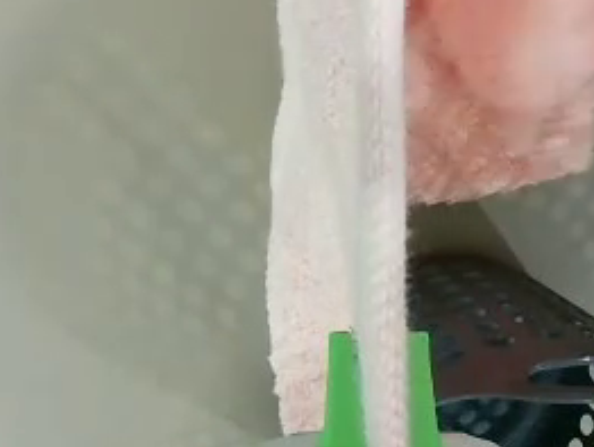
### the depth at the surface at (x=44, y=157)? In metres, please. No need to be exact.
0.47 metres

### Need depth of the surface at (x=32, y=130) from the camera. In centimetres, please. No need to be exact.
47 centimetres

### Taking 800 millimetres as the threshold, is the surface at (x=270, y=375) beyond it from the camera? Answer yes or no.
no

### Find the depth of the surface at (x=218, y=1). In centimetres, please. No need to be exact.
45 centimetres

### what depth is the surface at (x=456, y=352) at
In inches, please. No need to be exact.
13 inches

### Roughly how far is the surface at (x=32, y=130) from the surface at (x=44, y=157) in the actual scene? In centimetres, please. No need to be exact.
2 centimetres

